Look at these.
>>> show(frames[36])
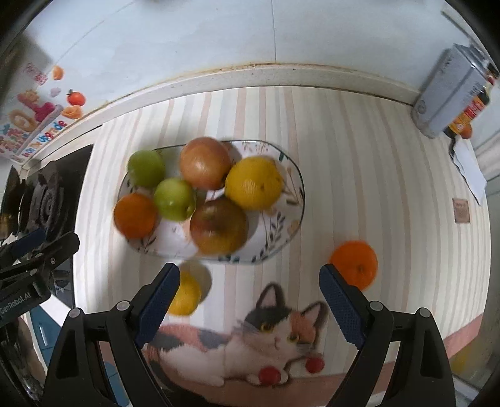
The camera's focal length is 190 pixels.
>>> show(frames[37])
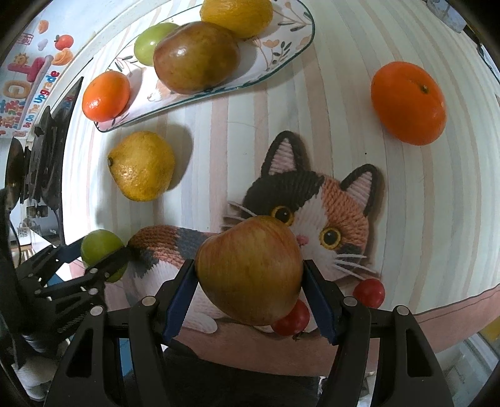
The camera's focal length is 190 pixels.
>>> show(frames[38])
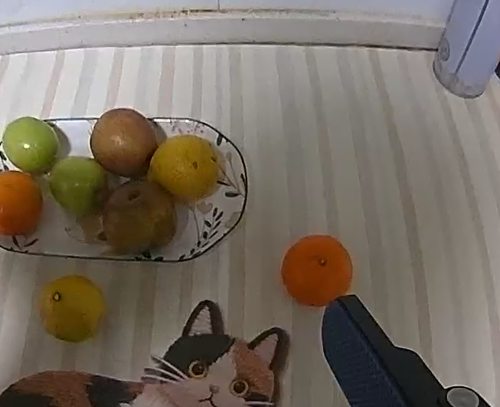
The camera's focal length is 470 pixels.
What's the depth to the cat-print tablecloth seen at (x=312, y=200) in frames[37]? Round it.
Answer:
Approximately 13 centimeters.
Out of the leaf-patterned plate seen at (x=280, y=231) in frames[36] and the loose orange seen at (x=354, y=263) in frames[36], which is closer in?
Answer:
The loose orange.
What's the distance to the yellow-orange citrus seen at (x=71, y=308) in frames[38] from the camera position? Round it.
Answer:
Approximately 36 centimeters.
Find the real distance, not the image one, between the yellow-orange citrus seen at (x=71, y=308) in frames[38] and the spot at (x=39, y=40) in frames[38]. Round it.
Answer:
Approximately 37 centimeters.
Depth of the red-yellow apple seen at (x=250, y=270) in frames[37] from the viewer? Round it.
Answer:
Approximately 8 centimeters.
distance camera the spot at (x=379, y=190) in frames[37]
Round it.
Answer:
Approximately 12 centimeters.
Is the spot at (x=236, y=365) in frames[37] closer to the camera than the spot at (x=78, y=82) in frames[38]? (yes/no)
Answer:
Yes.
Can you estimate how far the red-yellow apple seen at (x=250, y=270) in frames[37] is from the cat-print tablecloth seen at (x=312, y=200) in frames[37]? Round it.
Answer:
Approximately 8 centimeters.
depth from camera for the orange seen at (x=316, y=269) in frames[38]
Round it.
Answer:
Approximately 39 centimeters.
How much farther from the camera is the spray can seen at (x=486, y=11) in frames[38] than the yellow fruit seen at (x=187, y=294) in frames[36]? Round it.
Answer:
24 centimeters.
